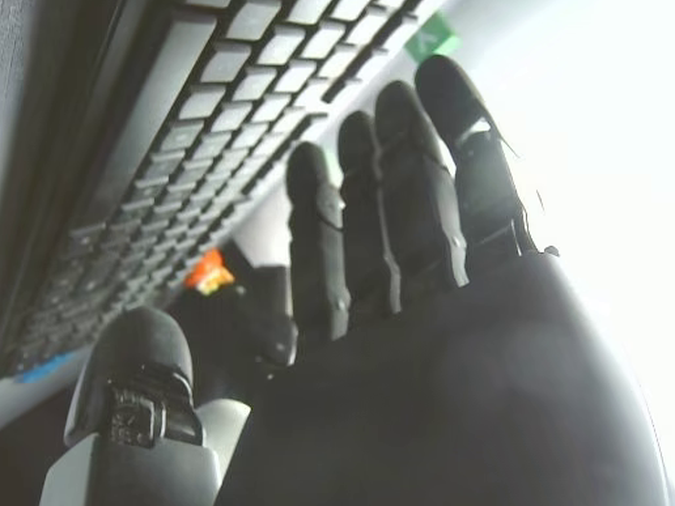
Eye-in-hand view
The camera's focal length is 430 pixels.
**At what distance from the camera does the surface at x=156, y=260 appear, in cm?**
27.2 centimeters

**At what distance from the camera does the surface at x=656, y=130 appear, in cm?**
34.4 centimeters

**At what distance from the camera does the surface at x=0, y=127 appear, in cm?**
12.9 centimeters

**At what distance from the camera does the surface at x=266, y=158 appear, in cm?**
23.4 centimeters

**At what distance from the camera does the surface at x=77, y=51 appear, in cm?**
11.8 centimeters

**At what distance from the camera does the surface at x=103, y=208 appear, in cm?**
17.7 centimeters

